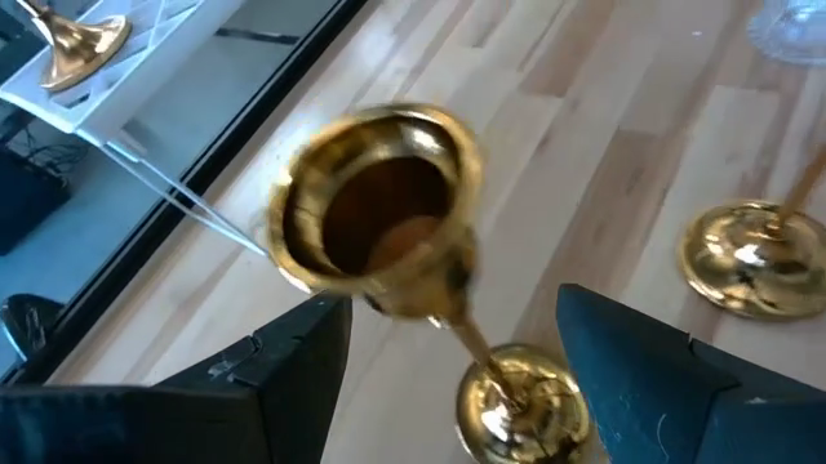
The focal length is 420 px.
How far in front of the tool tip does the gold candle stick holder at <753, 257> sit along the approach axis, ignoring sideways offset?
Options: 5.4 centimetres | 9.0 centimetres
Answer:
9.0 centimetres
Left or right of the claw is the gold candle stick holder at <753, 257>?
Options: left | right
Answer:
right
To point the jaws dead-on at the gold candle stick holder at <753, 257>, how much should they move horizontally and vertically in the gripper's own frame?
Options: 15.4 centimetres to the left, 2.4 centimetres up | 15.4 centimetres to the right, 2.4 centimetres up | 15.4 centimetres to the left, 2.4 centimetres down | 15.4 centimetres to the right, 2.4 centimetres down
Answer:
15.4 centimetres to the right, 2.4 centimetres down
